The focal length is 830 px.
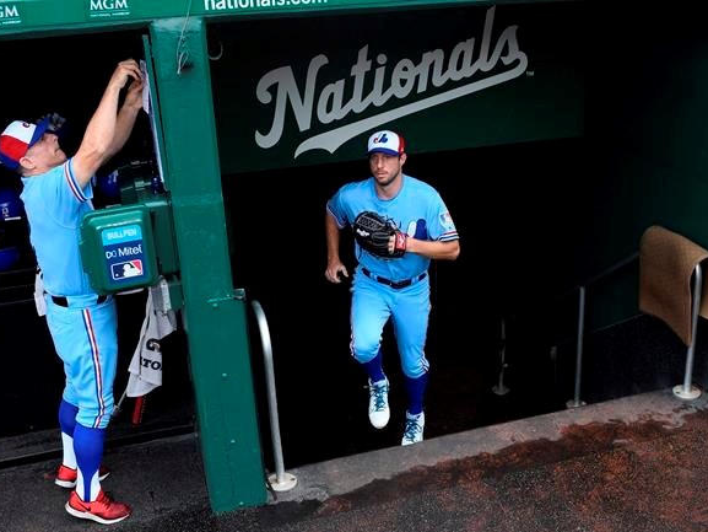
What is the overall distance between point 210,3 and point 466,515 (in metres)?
2.57

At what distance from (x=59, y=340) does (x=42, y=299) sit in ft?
1.15

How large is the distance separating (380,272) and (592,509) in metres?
1.70

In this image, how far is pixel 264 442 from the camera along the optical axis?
6.37 m

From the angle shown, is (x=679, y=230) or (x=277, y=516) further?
(x=679, y=230)

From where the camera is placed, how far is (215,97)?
191 inches

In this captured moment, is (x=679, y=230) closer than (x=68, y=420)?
No

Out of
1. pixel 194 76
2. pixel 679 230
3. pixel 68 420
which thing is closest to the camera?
pixel 194 76

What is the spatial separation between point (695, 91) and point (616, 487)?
7.61ft

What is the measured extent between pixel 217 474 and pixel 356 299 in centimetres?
137

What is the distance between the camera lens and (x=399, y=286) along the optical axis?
4759 mm

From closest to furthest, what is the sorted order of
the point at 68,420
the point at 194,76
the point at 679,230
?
1. the point at 194,76
2. the point at 68,420
3. the point at 679,230

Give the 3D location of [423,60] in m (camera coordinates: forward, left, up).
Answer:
(5.11, -0.43, 1.26)

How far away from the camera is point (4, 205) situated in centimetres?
483

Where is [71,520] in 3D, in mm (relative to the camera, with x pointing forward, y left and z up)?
(4045, 1371, -1234)

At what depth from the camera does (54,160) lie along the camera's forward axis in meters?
3.78

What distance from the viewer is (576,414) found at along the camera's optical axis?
15.5ft

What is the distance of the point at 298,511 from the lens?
13.1ft

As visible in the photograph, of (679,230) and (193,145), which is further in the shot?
(679,230)

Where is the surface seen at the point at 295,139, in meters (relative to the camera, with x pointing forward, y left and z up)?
(5.13, 0.36, 0.78)

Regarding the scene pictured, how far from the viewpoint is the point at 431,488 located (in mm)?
4117

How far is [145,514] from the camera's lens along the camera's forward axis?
4.06 metres

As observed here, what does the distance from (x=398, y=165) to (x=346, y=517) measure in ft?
6.08
